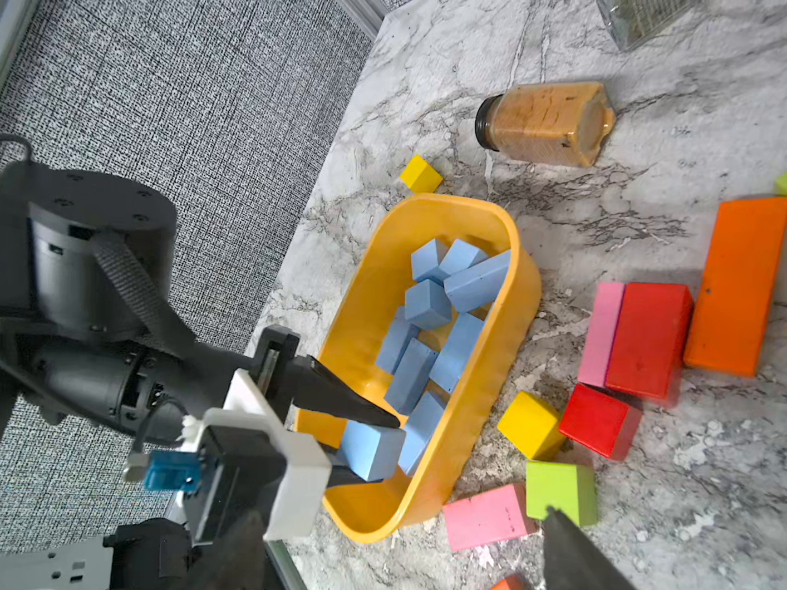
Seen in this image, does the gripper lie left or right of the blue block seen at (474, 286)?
left
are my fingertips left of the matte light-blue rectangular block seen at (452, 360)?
Yep.
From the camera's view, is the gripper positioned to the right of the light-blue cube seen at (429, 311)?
Nope.
